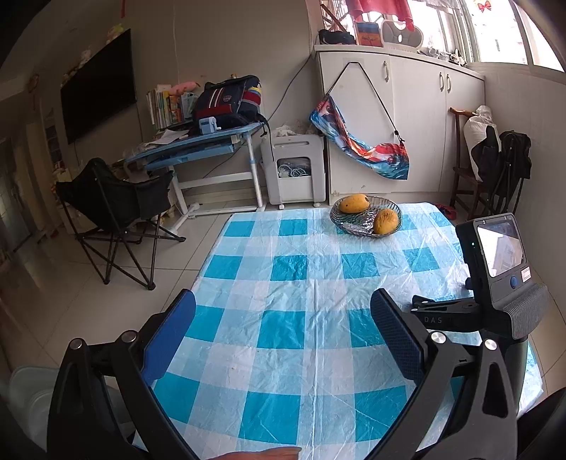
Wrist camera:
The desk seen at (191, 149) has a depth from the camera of 1.05 meters.
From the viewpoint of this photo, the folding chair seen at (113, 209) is 0.71 meters away.
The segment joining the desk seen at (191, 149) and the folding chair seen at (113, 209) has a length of 0.53 meters.
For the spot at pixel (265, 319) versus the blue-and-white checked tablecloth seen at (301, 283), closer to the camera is the spot at pixel (265, 319).
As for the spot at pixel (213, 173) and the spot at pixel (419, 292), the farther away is the spot at pixel (213, 173).
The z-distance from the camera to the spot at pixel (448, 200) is 1.22 meters.
